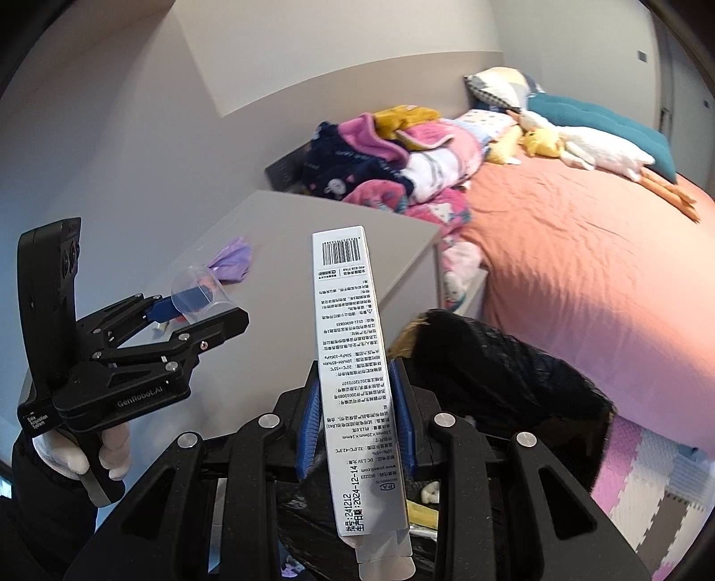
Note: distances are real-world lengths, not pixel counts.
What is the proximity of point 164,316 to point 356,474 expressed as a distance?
190 mm

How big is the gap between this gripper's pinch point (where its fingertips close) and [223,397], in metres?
0.227

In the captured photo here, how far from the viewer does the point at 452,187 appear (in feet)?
2.727

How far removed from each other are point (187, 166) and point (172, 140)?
0.076 m

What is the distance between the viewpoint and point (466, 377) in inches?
16.28

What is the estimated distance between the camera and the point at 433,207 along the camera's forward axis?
2.221ft

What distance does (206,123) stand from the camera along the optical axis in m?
0.456

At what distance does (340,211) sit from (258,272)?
169 millimetres

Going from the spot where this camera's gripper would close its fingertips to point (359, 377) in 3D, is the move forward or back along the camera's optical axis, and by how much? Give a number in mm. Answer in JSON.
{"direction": "back", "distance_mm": 26}

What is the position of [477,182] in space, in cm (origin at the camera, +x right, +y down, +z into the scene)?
(44.9, -44.4, 89.1)

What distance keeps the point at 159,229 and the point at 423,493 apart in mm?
753

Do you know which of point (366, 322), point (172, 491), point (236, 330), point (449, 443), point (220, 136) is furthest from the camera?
point (220, 136)

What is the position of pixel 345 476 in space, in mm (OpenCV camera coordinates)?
(-5, 63, 84)

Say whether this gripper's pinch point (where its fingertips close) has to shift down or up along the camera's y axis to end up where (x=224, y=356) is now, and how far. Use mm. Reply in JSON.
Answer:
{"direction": "down", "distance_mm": 34}

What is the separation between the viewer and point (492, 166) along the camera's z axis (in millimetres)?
956

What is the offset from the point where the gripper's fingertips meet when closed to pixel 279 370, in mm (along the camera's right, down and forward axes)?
(-85, 39, 151)

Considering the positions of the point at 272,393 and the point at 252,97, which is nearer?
the point at 272,393

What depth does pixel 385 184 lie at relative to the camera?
20.68 inches

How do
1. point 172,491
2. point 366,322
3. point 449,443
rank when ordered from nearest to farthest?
point 172,491, point 449,443, point 366,322

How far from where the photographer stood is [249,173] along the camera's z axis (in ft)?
1.971

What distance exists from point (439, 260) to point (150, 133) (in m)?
0.631

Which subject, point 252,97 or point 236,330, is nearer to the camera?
point 236,330

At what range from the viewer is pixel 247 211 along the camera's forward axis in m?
0.570

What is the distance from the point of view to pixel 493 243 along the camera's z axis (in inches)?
27.31

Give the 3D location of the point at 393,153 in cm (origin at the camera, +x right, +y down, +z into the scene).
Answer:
(8.0, -32.7, 54.7)

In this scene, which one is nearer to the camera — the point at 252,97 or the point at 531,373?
the point at 531,373

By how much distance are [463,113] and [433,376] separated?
1563 mm
